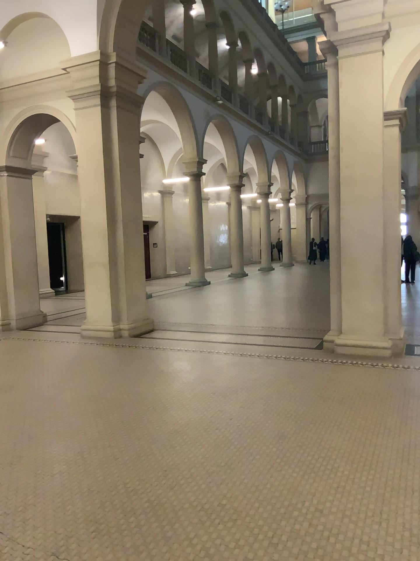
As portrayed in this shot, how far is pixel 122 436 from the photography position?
12.4 ft

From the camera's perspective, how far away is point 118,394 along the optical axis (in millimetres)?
4797

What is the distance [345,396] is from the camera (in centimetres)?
450

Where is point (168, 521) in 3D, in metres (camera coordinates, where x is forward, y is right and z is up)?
(2.62, -0.23, -1.39)

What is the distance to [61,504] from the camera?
283 cm

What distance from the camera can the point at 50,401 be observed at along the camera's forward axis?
4.64 meters

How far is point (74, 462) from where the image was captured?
11.0 ft

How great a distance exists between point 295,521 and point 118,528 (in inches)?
38.8

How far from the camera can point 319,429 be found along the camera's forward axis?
12.4 ft

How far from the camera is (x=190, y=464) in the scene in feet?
10.7

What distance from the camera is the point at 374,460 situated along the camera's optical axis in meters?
3.24

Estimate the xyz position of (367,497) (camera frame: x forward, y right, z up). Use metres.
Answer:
(2.79, 0.95, -1.34)

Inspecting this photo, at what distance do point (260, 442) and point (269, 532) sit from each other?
1.10 m

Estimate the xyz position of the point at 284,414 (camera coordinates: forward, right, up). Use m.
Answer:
(4.14, 0.67, -1.25)
